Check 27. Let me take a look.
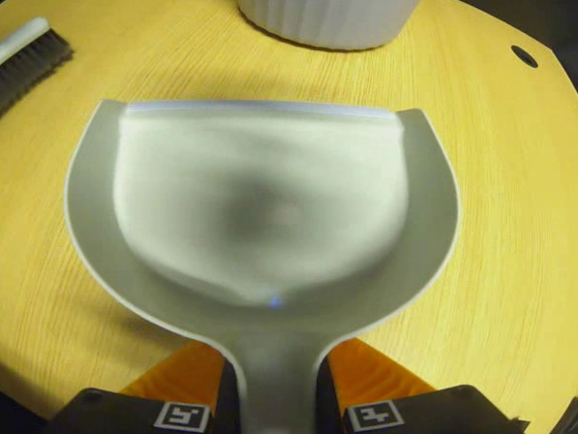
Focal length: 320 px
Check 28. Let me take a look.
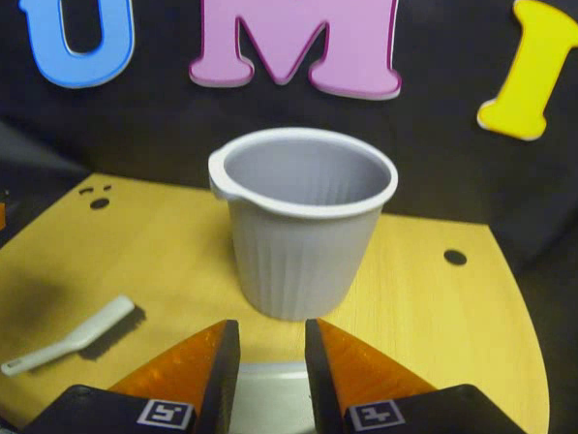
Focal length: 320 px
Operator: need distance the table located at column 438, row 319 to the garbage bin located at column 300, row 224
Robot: 31.8 cm.
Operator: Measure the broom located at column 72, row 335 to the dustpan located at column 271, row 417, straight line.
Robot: 27.3 cm.
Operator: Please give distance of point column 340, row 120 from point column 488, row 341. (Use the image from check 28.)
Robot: 47.8 cm.
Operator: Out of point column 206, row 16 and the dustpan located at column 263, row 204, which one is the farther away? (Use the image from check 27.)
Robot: Point column 206, row 16.
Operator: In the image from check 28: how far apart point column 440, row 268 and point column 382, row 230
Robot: 14.8 cm.
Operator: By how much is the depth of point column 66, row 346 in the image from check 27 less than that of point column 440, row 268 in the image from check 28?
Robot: 37.4 cm.
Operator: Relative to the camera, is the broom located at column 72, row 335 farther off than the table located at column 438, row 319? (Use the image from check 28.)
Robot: No.
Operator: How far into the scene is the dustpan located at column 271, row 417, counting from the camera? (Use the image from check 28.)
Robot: 28.9 cm.
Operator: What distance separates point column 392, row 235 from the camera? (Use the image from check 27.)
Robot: 17.1 cm.
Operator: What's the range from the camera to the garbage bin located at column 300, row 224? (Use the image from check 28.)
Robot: 27.4 cm.
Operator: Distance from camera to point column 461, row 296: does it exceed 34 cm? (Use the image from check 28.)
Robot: Yes.
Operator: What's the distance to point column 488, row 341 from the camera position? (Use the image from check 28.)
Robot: 37.1 cm.
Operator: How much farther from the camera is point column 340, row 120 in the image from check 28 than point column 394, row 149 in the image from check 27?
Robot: 30.3 cm.
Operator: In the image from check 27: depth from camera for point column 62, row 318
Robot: 14.3 cm.
